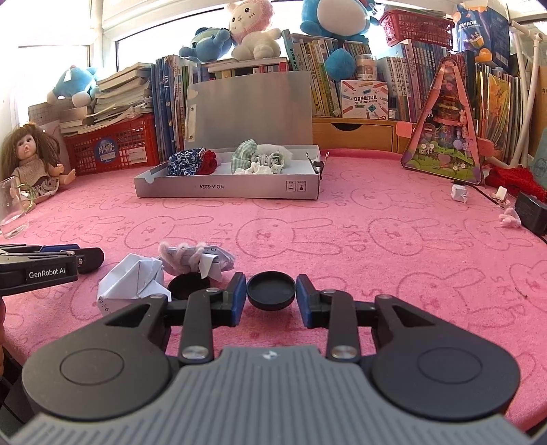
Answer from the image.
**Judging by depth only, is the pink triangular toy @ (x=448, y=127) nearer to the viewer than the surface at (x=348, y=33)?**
Yes.

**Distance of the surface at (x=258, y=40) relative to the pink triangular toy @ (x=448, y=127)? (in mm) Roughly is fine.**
504 mm.

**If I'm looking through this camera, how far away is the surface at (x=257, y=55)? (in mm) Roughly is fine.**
546 mm.

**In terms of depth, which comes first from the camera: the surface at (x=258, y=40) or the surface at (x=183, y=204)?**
The surface at (x=183, y=204).

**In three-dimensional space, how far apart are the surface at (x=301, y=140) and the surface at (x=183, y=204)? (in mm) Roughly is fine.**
317 mm.

